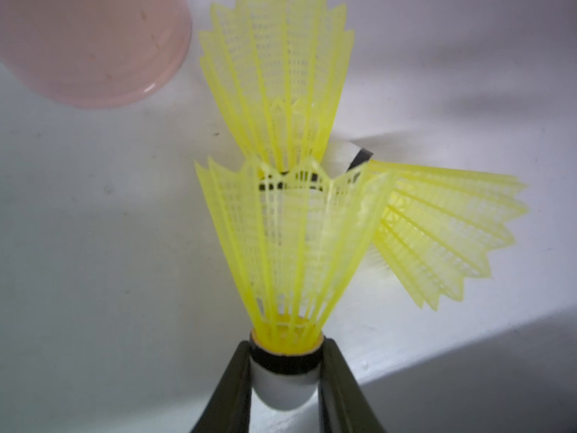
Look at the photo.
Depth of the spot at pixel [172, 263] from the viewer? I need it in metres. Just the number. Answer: 0.114
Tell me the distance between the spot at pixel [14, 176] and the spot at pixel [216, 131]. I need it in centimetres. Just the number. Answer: 9.0
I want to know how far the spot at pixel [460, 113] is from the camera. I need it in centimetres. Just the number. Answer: 15.0
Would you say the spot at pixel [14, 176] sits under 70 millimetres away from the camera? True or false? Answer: false
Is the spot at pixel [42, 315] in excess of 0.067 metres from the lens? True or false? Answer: true
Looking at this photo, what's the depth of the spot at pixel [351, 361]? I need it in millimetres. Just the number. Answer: 124
